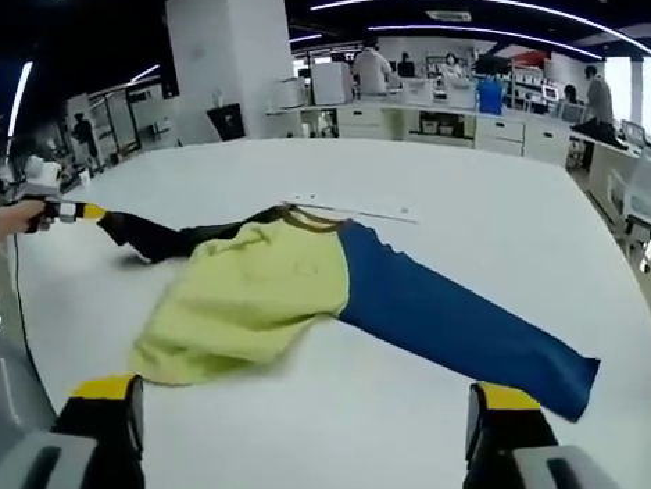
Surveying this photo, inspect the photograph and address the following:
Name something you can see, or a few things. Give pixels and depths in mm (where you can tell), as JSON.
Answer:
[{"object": "dark grey sleeve", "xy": [167, 236], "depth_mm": 466}, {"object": "white table", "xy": [396, 475], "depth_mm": 170}, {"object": "white pillar", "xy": [236, 52], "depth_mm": 2325}, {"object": "thin pale strip", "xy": [356, 210], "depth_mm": 559}, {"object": "office chair", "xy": [646, 191]}, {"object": "blue sleeve", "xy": [465, 329], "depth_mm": 286}]

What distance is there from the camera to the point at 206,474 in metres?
0.171

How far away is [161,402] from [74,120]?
673.6 centimetres

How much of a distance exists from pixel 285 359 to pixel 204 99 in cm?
322.2

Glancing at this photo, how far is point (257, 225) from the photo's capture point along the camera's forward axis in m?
0.512

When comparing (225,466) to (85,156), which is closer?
(225,466)

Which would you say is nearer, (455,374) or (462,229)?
(455,374)

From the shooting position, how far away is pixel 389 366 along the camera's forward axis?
0.265 meters

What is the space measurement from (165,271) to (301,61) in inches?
243.08

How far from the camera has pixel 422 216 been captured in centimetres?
51.7

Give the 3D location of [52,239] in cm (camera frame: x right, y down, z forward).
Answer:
(-87.0, -1.7, 63.0)

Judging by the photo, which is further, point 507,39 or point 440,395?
point 507,39

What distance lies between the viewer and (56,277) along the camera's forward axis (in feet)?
1.448

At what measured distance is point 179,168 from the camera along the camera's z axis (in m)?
1.048

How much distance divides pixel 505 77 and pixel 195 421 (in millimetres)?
6434

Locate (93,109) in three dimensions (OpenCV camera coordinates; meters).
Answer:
(-4.764, -2.883, 4.182)

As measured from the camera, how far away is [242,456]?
0.623 feet

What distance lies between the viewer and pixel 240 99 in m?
2.559
